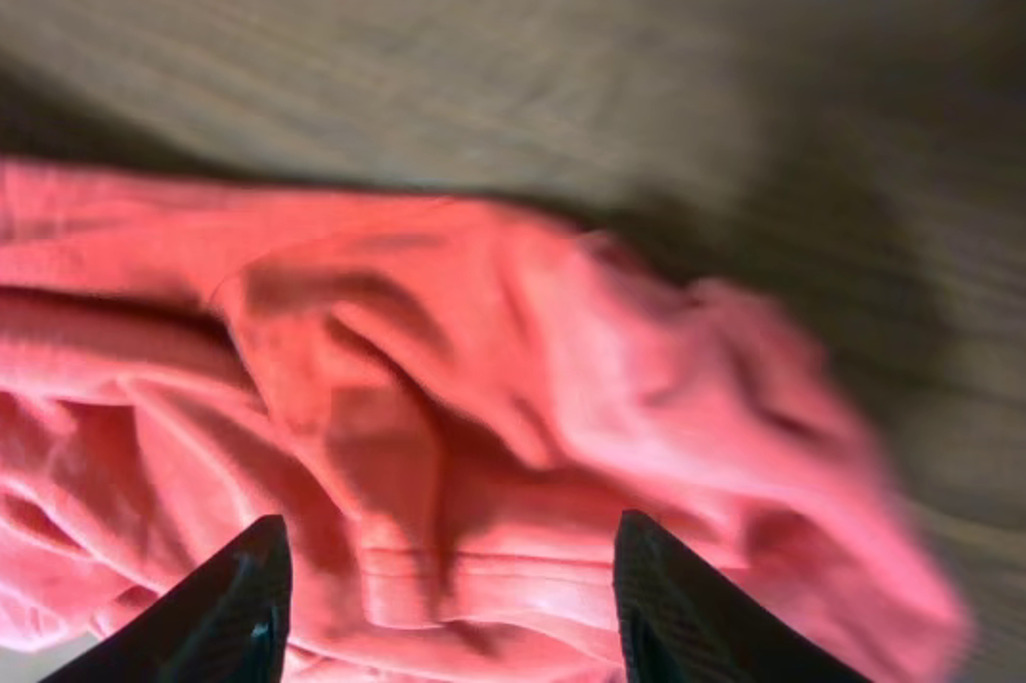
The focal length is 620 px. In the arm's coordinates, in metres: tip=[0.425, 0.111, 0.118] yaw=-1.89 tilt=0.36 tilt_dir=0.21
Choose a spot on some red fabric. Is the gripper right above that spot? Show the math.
Red fabric: at (161, 358)
Spot straight below the gripper: (510, 410)
Gap right in the picture ~ -0.113 m
Gap up in the picture ~ 0.013 m
Picture right, in the arm's axes = (cos(yaw), sin(yaw)) = (cos(-1.89), sin(-1.89)) = (-0.314, -0.949)
Picture up, in the arm's axes = (-sin(yaw), cos(yaw)) = (0.949, -0.314)
Move = gap right * picture right + gap up * picture up = -0.113 * (-0.314, -0.949) + 0.013 * (0.949, -0.314) = (0.048, 0.103) m
New position = tip + move = (0.425, 0.111) + (0.048, 0.103) = (0.473, 0.214) m
Distance to move = sqrt(0.048**2 + 0.103**2) = 0.114 m
Lined up (within 0.02 m)? 0.114 >= 0.02, so no
